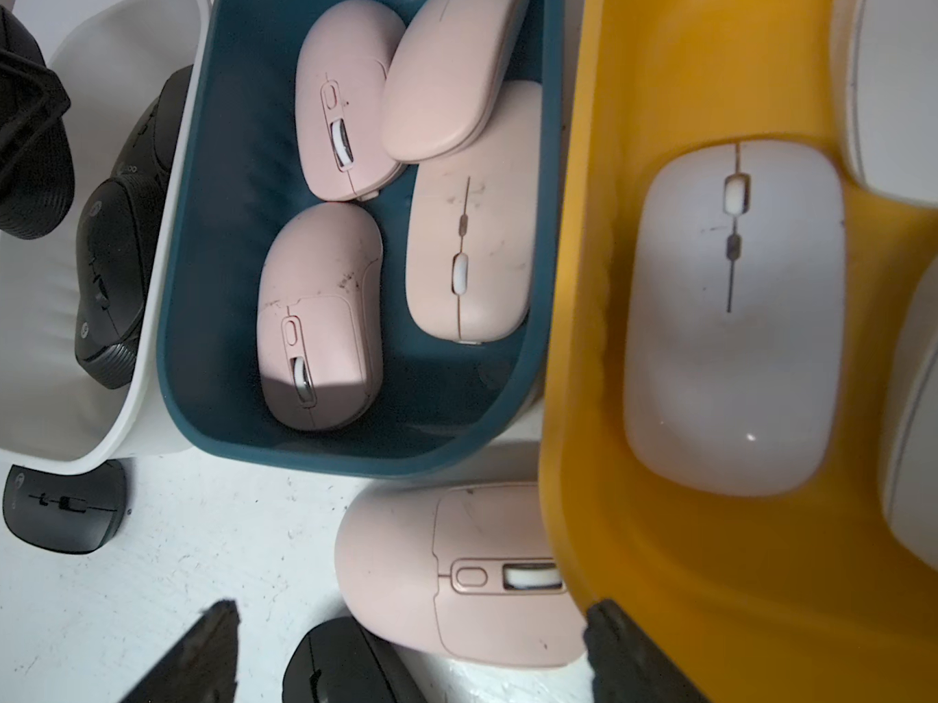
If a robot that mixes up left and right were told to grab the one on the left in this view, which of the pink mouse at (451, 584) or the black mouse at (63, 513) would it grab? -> The pink mouse
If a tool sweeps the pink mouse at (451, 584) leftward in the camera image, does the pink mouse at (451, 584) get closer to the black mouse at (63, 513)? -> Yes
